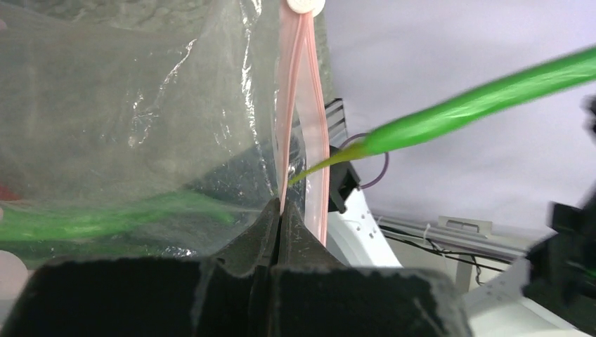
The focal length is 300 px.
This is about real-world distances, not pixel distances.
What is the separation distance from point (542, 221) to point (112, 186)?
71.0 cm

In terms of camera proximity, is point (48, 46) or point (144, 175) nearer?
point (48, 46)

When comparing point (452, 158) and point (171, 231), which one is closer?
point (171, 231)

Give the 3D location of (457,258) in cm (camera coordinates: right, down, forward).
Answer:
(34.9, 19.2, 65.6)

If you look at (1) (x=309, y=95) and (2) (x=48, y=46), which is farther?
(2) (x=48, y=46)

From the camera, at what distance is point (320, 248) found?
0.09m

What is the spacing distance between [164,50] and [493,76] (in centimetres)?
49.0

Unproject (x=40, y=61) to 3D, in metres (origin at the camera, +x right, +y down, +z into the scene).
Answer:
(-0.208, -0.089, 0.243)

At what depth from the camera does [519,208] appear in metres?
0.58

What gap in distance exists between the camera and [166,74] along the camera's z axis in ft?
1.08

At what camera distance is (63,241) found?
246 mm

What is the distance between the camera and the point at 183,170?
0.34m

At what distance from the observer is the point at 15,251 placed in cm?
23.0

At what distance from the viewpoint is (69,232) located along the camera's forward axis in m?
0.25

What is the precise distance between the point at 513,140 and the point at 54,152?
63.6cm

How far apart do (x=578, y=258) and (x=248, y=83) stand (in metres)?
0.38

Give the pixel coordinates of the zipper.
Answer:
(292,105)

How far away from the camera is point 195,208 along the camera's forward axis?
0.34 m
